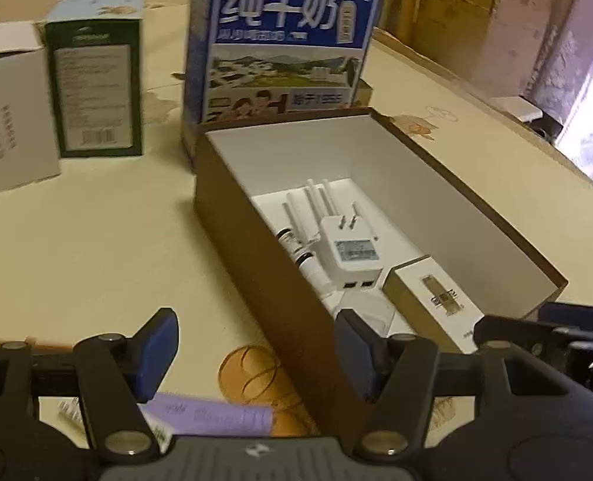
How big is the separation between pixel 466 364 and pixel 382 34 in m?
1.311

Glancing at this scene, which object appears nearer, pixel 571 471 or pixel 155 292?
pixel 571 471

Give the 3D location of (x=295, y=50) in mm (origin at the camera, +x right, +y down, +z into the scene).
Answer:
(2, -231, 500)

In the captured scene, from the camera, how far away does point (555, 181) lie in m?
0.794

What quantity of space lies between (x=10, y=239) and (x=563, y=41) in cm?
192.9

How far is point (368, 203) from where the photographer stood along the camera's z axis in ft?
1.960

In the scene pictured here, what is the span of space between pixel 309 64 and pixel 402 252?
26.4 cm

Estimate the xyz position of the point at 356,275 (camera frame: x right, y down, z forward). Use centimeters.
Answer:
(6.4, 3.7, 45.8)

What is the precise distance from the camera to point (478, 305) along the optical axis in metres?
0.467

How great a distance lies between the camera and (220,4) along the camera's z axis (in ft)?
1.381

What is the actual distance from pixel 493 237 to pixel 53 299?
0.458 m

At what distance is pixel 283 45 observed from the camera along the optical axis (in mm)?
488

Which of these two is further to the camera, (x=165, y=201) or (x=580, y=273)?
(x=580, y=273)

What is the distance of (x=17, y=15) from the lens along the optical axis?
2.827 ft

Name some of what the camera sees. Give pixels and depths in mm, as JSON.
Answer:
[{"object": "purple packet", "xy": [210, 415], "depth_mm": 320}, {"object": "table", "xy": [81, 249], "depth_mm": 437}]

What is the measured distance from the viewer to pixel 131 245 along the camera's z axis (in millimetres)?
458

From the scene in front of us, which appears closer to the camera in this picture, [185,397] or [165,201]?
[185,397]

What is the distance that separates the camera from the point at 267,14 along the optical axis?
45.1cm
